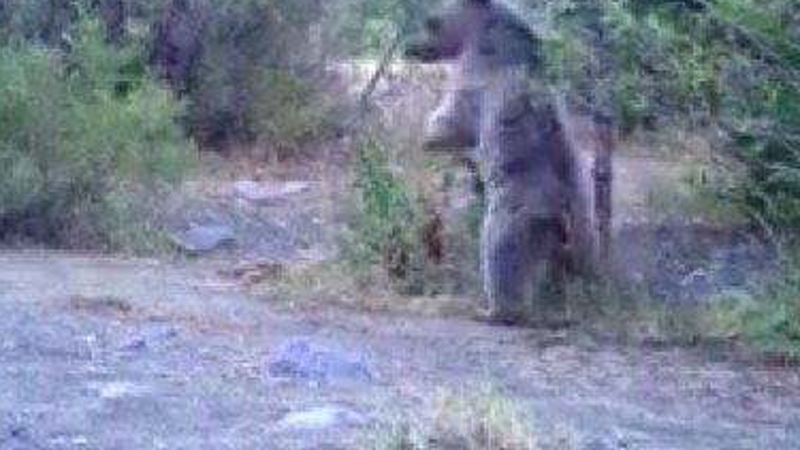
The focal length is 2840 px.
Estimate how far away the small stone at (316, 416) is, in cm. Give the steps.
Edge pixels: (276, 424), (362, 414)
Real size ≈ 28.1 cm
Size in the image = √((362 - 276)² + (424 - 414)²) = 87 px
Distance from the camera = focal length × real size / size in the image = 2840 × 28.1 / 87 = 917.3 cm
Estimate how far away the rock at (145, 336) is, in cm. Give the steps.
Edge pixels: (113, 348), (176, 329)
Real size ≈ 28.8 cm
Size in the image = √((176 - 113)² + (348 - 329)²) = 66 px
Distance from the camera = focal length × real size / size in the image = 2840 × 28.8 / 66 = 1239.3 cm
